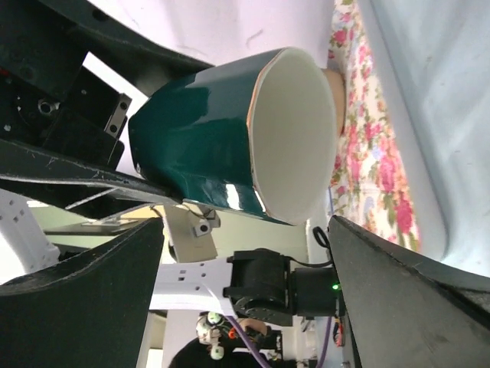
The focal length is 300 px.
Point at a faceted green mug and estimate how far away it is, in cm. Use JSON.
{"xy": [239, 134], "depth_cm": 11.6}
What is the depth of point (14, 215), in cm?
33.7
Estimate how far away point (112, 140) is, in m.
0.22
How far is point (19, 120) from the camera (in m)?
0.18
